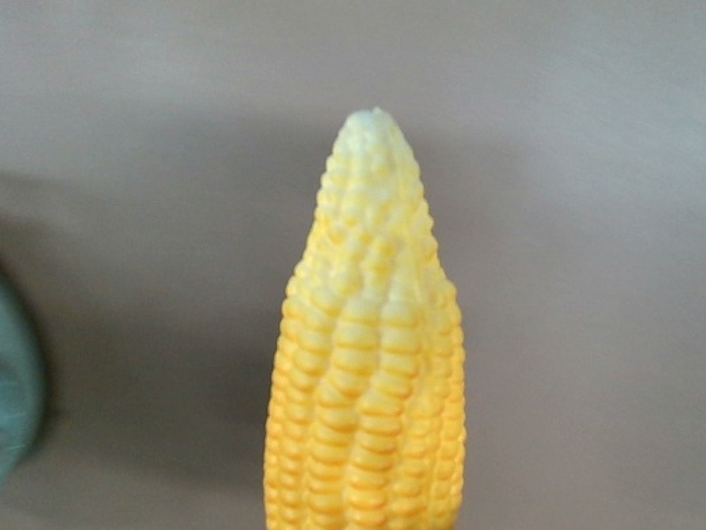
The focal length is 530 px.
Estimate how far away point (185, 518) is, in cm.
42.4
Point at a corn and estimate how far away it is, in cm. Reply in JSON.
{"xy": [367, 404], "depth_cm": 10.2}
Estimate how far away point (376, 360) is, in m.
0.101
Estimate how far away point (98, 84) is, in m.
0.317
